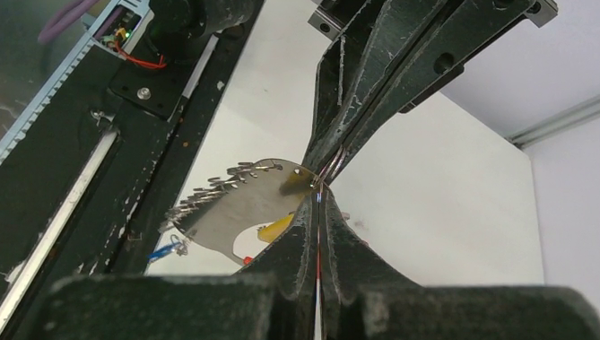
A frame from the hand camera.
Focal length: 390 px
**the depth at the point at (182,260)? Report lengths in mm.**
413 mm

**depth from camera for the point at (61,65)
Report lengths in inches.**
16.2 in

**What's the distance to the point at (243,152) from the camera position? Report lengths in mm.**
495 mm

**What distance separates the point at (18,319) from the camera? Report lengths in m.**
0.328 m

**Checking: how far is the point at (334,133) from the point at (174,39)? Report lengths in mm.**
338 mm

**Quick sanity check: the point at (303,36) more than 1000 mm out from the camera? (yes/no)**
no

